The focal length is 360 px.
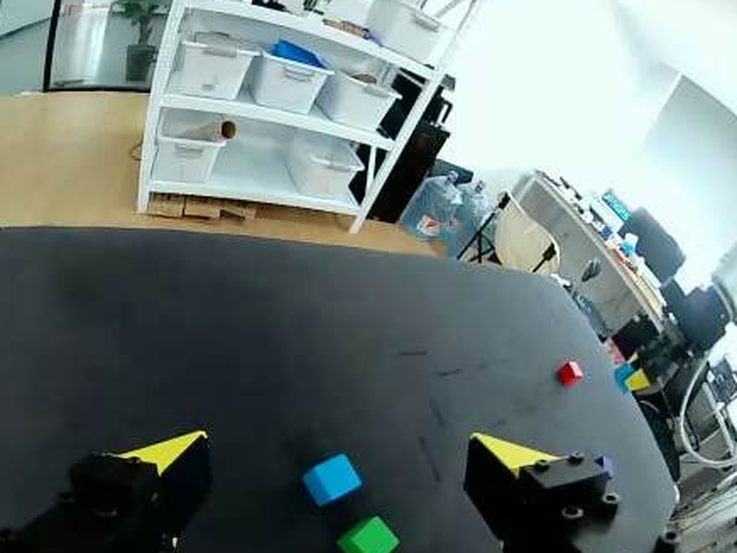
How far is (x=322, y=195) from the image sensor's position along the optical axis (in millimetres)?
1763

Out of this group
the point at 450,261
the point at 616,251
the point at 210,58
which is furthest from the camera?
the point at 616,251

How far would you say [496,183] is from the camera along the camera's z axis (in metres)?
2.69

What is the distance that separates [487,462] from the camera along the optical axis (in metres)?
0.09

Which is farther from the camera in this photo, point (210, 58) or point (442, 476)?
point (210, 58)

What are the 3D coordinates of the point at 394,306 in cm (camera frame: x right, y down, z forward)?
(3.4, 3.9, 46.4)

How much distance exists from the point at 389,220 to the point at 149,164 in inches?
55.74

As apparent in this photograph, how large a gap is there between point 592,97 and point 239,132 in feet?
8.95

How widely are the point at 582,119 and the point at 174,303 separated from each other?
3.20 m

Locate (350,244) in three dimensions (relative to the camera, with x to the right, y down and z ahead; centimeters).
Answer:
(-9.1, -16.8, 184.9)

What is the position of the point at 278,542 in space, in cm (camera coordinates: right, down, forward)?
(-6.3, 19.5, 20.3)

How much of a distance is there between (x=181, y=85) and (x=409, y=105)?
105.3 centimetres

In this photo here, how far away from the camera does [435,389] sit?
0.39m

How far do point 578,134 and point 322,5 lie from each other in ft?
7.83

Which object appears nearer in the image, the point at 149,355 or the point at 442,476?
the point at 149,355

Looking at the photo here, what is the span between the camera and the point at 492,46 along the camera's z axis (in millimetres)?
1902

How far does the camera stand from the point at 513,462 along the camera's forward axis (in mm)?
81

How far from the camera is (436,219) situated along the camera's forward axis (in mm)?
2138

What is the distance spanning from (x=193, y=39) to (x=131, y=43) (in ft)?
6.22

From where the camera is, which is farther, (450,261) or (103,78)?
(103,78)

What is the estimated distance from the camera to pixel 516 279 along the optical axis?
73.3cm

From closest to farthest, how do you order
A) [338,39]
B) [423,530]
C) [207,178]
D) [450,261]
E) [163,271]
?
[423,530] < [163,271] < [450,261] < [338,39] < [207,178]

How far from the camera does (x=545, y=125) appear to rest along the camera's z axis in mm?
2390
